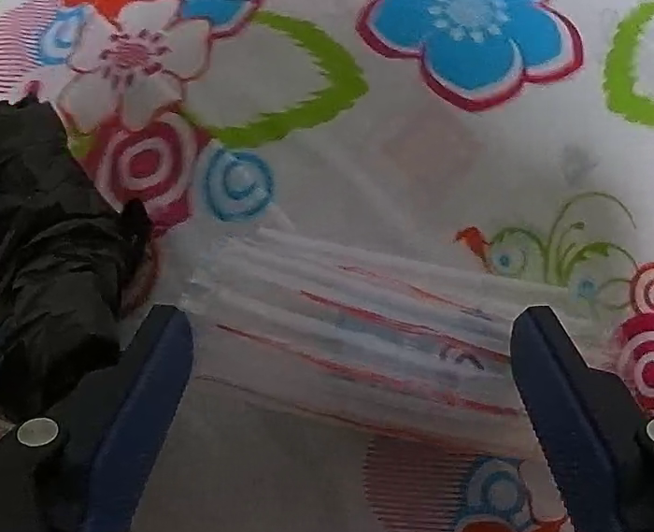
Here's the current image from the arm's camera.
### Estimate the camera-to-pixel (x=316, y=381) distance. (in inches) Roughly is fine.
6

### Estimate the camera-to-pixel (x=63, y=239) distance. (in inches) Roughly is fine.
5

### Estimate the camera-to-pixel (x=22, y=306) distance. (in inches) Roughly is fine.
5

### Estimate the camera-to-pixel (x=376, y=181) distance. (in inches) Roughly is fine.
7

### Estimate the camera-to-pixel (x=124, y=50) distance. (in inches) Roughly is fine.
8

